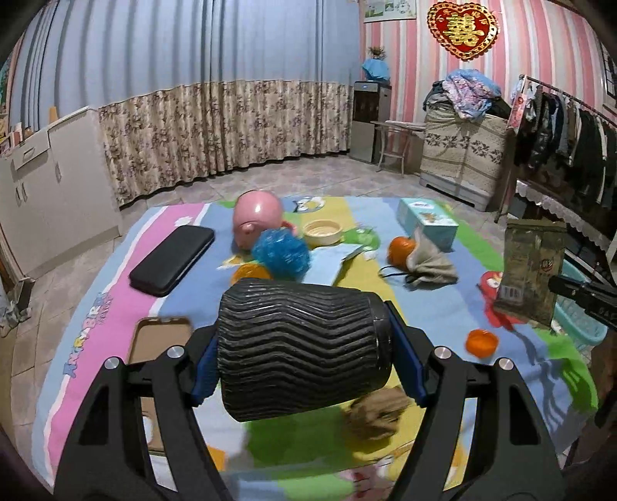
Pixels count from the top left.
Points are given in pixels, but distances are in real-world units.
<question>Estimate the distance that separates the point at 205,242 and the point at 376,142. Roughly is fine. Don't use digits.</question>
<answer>nine feet</answer>
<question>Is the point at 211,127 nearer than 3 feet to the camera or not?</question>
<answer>no</answer>
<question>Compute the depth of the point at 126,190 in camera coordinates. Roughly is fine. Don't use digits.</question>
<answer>five feet</answer>
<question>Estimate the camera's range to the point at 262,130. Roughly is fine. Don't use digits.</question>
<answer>eight feet</answer>
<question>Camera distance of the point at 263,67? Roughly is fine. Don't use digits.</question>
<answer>six feet</answer>
